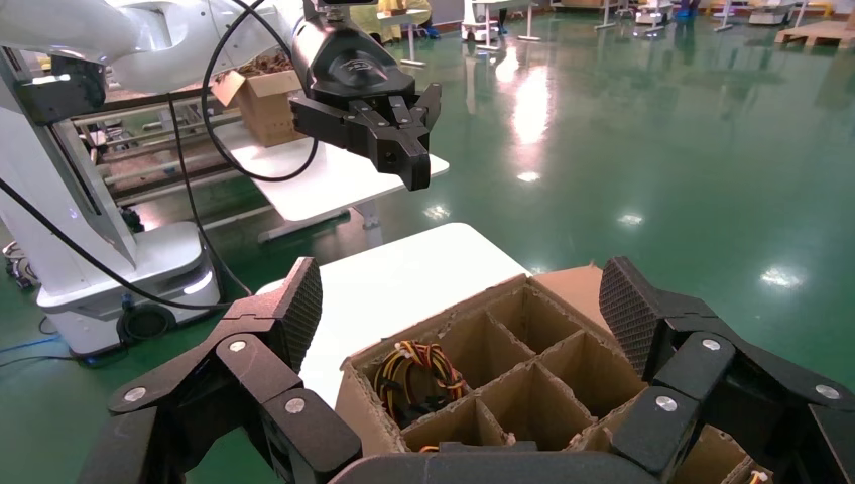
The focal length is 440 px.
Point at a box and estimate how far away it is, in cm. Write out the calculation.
Position in the image: (259, 93)
Edge pixels: (255, 76), (261, 143)
Size in pixels = √((261 - 255)² + (143 - 76)²) = 67 px
Real size ≈ 27.5 cm
Depth = focal length × real size / size in pixels = 440 × 27.5 / 67 = 180.6 cm
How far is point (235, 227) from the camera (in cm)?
264.7
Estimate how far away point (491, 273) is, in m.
1.029
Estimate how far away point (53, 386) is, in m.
1.714
